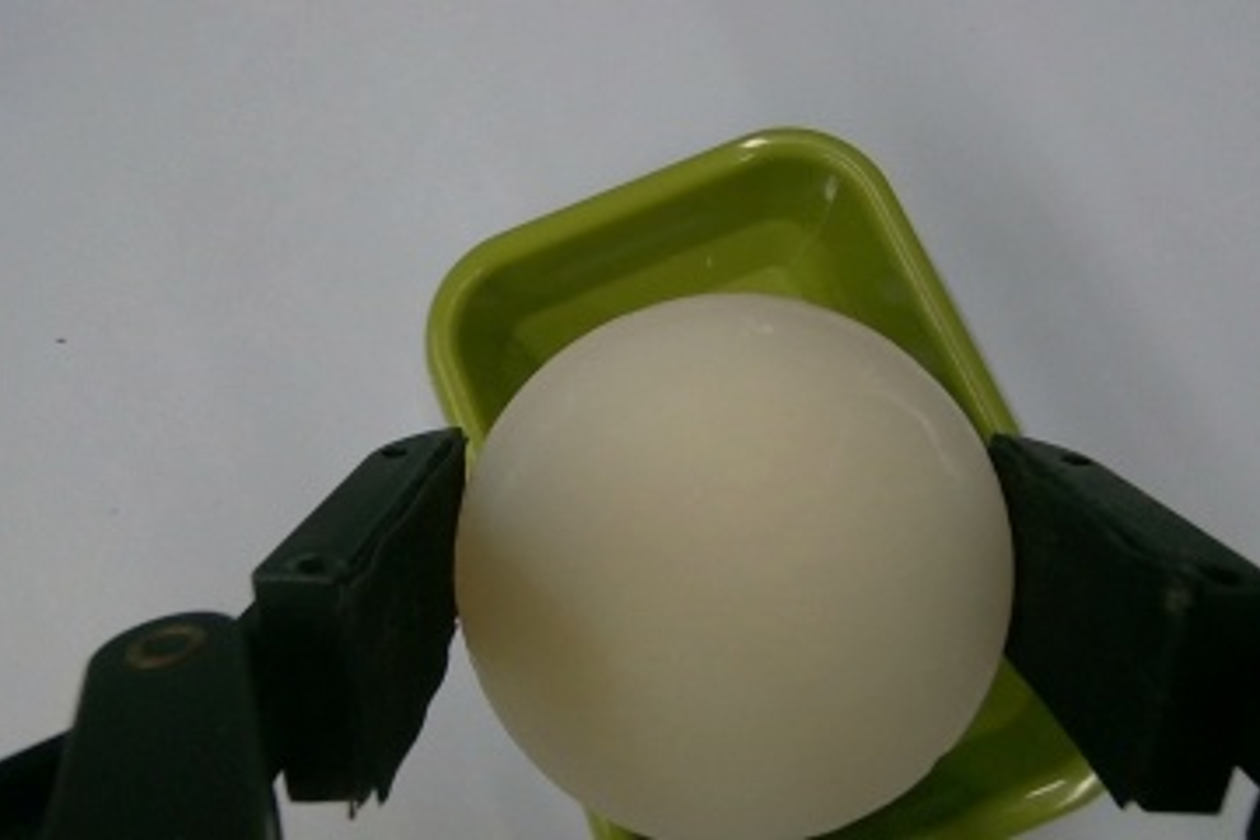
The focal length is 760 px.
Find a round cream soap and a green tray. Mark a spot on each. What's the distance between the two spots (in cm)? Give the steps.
Round cream soap: pixel (736, 554), depth ≈ 7.8 cm
Green tray: pixel (768, 218), depth ≈ 15.8 cm
Offset across the image ≈ 5.8 cm
Depth offset = 15.8 − 7.8 = 8.0 cm
Distance = √(offset across the image² + depth offset²) = √(5.8² + 8.0²) = 9.9 cm
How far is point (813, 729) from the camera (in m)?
0.079
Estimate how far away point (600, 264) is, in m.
0.153
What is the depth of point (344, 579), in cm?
6.5
